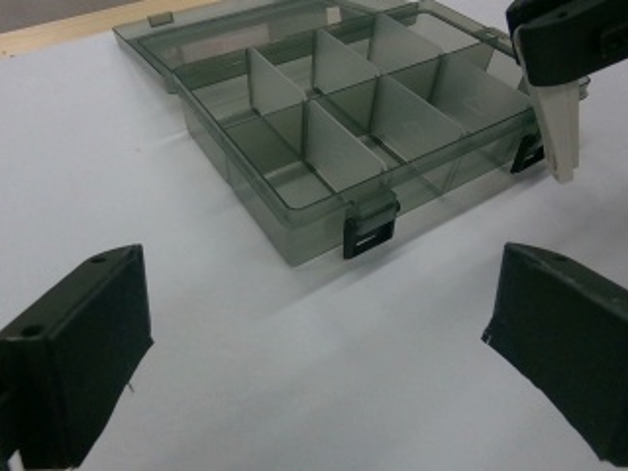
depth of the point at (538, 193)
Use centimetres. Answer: 24.1 centimetres.
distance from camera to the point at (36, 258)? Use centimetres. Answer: 19.7 centimetres.
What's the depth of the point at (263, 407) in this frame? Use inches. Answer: 6.2 inches.
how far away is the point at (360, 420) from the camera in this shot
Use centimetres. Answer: 15.6 centimetres.
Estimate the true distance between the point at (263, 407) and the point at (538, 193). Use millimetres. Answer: 186 millimetres.
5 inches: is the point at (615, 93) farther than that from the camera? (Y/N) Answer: Y.
